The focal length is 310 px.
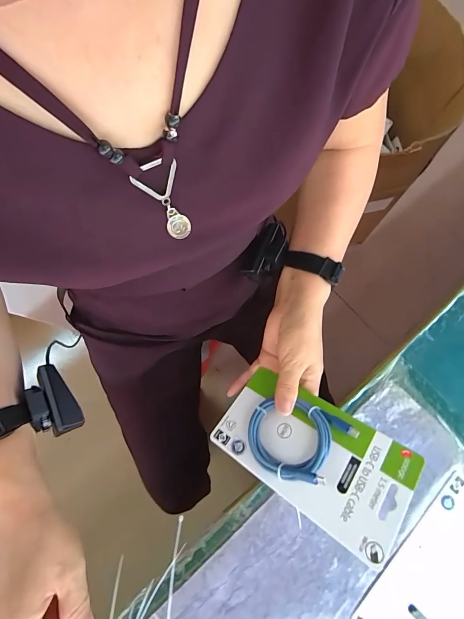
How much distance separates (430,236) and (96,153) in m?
1.698

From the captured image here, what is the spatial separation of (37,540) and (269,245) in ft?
1.130

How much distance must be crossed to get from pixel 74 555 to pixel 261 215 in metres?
0.318

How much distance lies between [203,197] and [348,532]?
0.971 ft

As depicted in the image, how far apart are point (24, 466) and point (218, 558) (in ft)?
0.661

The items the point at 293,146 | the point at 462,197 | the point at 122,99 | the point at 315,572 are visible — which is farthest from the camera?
the point at 462,197

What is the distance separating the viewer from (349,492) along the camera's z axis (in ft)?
0.896

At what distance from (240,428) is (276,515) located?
9.0 centimetres

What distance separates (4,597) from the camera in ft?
0.722

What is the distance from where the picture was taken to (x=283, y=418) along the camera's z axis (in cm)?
32.4

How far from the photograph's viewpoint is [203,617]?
290 millimetres

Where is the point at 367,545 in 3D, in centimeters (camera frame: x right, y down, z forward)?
(11.0, 19.0, 24.9)

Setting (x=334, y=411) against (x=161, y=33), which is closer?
(x=161, y=33)

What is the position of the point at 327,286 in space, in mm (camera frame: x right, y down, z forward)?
(103, -25, 334)

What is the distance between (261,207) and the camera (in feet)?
0.845

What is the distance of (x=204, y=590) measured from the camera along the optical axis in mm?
295

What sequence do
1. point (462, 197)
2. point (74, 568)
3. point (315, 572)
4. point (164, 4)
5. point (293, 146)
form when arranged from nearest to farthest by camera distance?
point (164, 4), point (293, 146), point (74, 568), point (315, 572), point (462, 197)

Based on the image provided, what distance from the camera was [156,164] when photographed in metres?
0.196

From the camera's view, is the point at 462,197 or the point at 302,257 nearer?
the point at 302,257

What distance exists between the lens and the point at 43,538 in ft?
0.787

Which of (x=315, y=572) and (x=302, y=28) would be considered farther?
(x=315, y=572)

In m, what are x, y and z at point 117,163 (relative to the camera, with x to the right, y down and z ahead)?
(-0.069, -0.087, 0.184)

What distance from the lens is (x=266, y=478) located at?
0.962 feet
